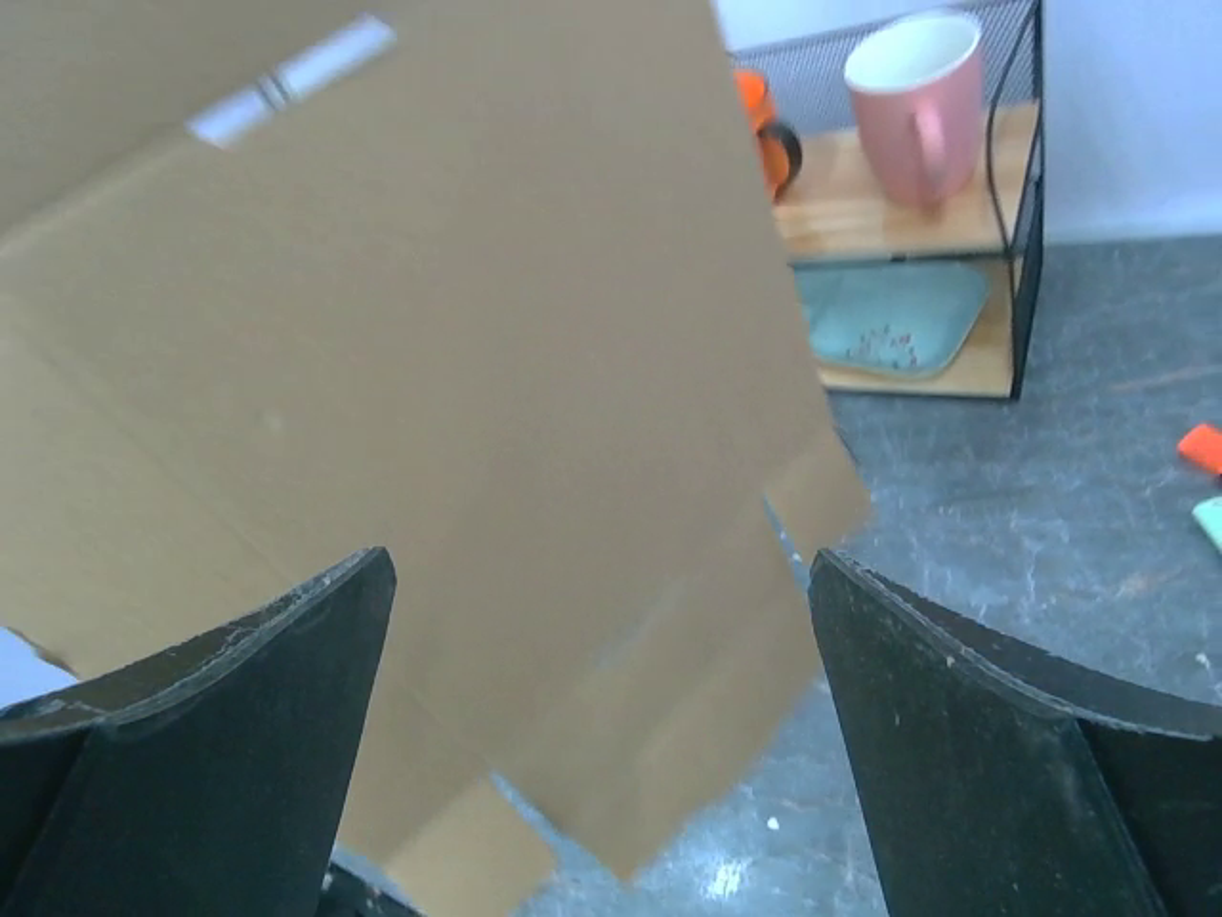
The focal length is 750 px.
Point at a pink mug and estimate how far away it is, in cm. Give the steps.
Position in the image: (913, 77)
Edges: (854, 108), (982, 108)
Span in the image = 982 − 854 = 128 px
Actual span ≈ 7.9 cm
Depth = focal length × actual span ÷ span in the image = 750 × 7.9 ÷ 128 = 46.3 cm
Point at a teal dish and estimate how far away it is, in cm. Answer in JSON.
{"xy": [892, 319], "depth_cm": 67.3}
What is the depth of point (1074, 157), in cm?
63.3
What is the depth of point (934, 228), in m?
0.521
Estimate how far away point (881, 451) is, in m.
0.633
